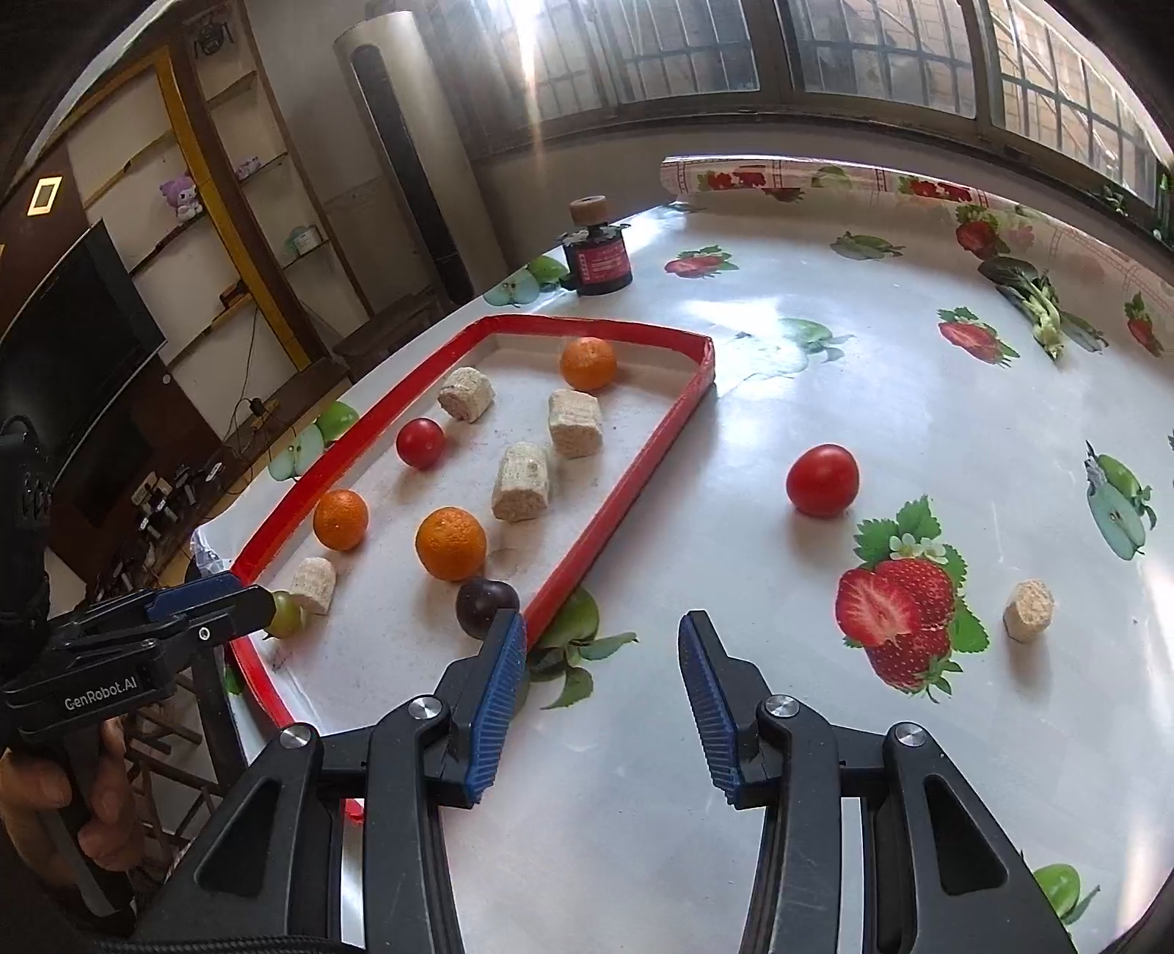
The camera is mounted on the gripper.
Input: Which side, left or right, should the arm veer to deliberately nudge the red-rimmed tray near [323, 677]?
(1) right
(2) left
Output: (2) left
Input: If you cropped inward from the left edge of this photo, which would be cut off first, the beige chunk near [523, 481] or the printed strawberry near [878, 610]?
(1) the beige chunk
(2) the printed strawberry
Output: (1) the beige chunk
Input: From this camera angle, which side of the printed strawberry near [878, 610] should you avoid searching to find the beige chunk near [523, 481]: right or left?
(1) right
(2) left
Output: (1) right
